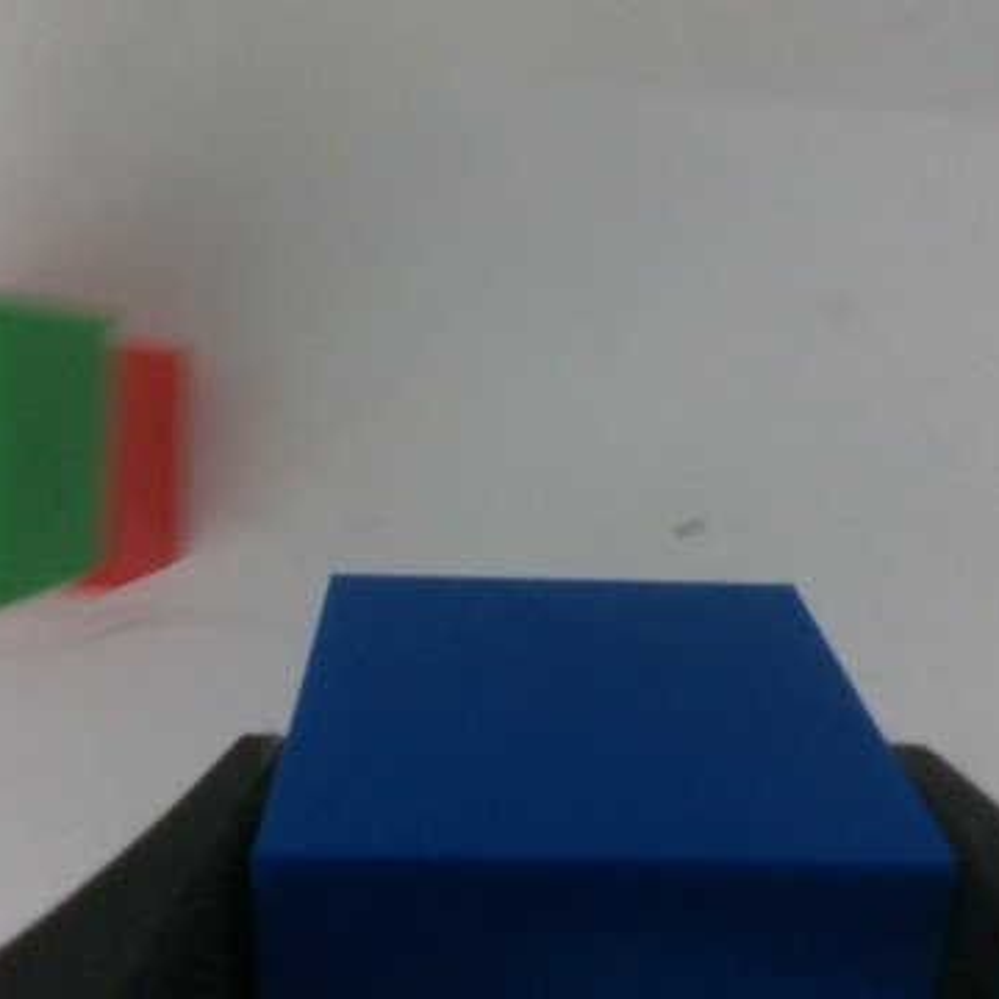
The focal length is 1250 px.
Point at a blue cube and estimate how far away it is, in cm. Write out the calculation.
Position in the image: (595, 814)
Edge pixels: (273, 788), (911, 788)
Size in pixels = 911 - 273 = 638 px
Physical size: about 5.3 cm
Distance from the camera = focal length * physical size / size in pixels = 1250 * 5.3 / 638 = 10.4 cm
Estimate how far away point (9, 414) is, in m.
0.19
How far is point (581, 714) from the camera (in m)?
0.12
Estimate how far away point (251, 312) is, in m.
0.28
